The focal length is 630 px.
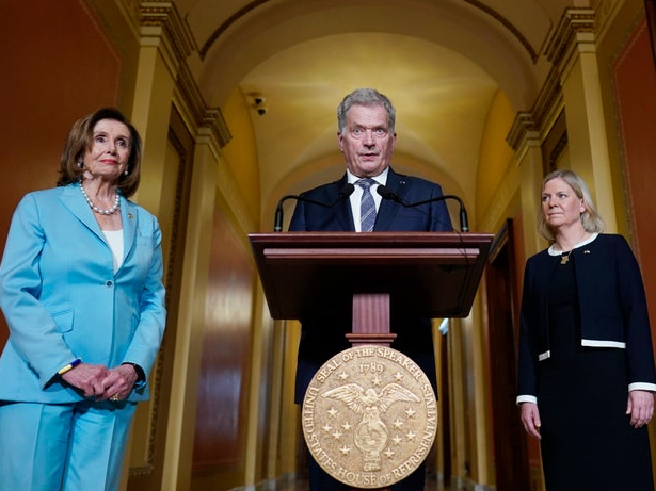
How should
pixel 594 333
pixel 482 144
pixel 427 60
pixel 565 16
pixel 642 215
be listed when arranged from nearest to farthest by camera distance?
pixel 594 333
pixel 642 215
pixel 565 16
pixel 427 60
pixel 482 144

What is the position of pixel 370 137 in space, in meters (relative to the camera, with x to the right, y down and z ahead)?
(0.11, -0.28, 1.60)

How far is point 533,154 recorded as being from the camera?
17.7ft

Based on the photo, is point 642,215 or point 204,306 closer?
point 642,215

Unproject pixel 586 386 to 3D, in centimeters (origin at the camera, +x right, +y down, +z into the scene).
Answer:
(78, 43, 189)

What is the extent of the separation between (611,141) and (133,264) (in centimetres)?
316

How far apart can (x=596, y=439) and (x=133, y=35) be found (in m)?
3.52

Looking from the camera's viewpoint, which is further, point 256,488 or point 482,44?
point 256,488

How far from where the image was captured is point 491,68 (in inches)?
223

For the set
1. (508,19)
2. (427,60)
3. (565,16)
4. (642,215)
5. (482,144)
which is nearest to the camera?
(642,215)

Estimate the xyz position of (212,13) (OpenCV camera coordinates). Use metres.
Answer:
(-0.93, -1.87, 5.04)

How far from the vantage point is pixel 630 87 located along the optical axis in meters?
3.53

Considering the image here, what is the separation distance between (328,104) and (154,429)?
4832 mm

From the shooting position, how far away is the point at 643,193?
3352 millimetres

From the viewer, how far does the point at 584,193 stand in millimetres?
2222

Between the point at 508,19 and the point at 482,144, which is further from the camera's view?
the point at 482,144

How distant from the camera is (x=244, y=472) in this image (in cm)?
752

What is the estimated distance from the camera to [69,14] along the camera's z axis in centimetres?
308

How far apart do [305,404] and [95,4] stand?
3006 mm

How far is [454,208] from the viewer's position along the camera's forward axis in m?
9.59

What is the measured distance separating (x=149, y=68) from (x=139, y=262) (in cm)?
274

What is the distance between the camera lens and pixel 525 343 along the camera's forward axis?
215 centimetres

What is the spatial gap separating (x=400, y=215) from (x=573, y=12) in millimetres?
3280
